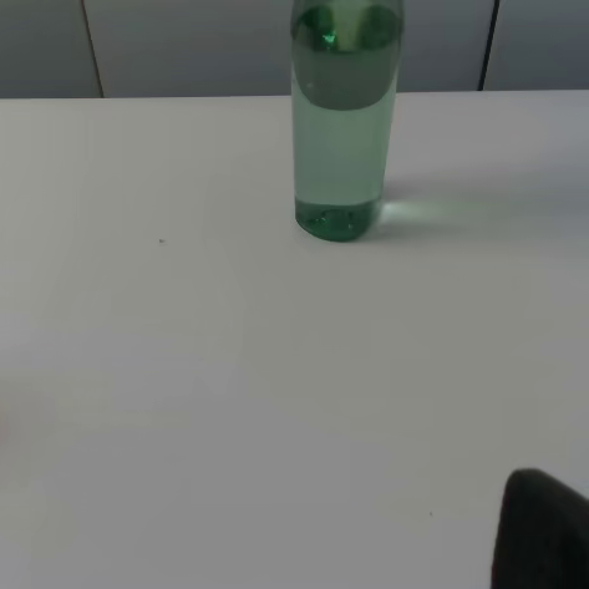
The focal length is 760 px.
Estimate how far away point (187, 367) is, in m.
0.422
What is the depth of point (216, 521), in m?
0.361
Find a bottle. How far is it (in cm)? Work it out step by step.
Position in the image: (343, 125)
Edges: (293, 120), (391, 120)
Size in pixels = 391 - 293 = 98 px
Physical size ≈ 5.7 cm
Depth = focal length * physical size / size in pixels = 760 * 5.7 / 98 = 44.2 cm
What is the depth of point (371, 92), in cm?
42.1
